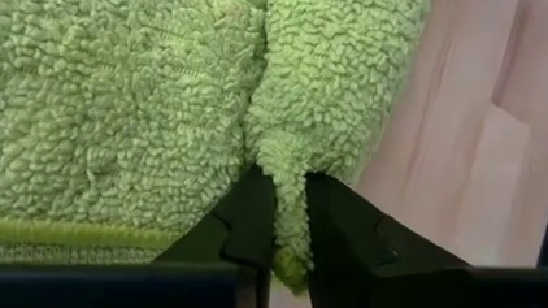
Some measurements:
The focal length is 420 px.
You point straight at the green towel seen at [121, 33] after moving 3.3 cm left and 4.3 cm up.
